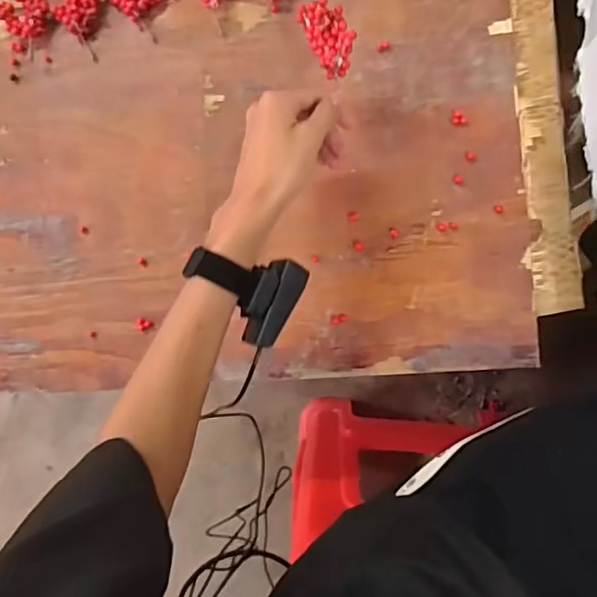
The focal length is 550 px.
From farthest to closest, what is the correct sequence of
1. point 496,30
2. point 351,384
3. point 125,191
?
point 351,384
point 125,191
point 496,30

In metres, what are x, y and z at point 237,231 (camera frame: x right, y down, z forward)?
(-0.045, -0.050, 0.405)

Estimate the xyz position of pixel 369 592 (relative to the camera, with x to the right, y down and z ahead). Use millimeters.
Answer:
(47, 194, 373)

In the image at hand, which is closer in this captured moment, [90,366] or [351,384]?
[90,366]

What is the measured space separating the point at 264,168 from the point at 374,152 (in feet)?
0.51

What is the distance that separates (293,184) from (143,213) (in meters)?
0.21

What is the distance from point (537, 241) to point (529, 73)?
0.16 metres

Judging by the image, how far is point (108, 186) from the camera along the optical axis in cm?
57.1

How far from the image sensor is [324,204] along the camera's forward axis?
53.4cm

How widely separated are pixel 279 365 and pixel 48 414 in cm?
77.0

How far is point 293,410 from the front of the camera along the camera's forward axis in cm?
102.6

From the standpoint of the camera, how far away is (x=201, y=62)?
55.7 centimetres

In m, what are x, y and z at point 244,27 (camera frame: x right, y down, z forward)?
(-0.055, -0.278, 0.553)

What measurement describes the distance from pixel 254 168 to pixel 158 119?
20.6 centimetres

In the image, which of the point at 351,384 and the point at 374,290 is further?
the point at 351,384

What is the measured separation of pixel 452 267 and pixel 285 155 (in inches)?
8.17

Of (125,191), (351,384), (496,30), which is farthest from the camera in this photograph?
(351,384)

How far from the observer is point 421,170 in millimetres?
525

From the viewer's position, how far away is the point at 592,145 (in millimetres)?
481

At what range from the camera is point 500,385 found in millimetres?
992

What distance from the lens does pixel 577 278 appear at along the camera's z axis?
0.52 metres

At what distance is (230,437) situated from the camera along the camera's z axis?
1.03m
